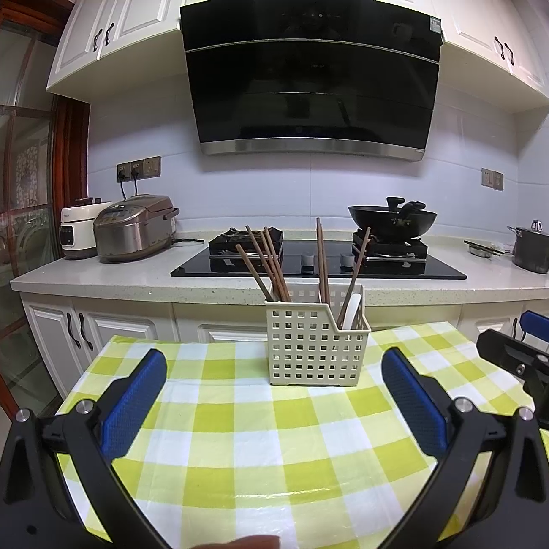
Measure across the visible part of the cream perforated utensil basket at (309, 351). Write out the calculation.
True size: about 14.2 cm
Edge pixels: (267, 333), (368, 335)
Apparent size = sqrt((368 - 267)^2 + (335 - 333)^2) = 101 px
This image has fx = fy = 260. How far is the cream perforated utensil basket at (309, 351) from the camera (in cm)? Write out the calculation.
Depth = focal length * true size / apparent size = 260 * 14.2 / 101 = 36.6 cm
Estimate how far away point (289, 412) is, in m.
0.334
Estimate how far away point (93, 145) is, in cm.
101.2
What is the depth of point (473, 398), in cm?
29.9
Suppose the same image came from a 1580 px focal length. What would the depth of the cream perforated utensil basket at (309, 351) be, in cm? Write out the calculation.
Depth = focal length * true size / apparent size = 1580 * 14.2 / 101 = 222.1 cm
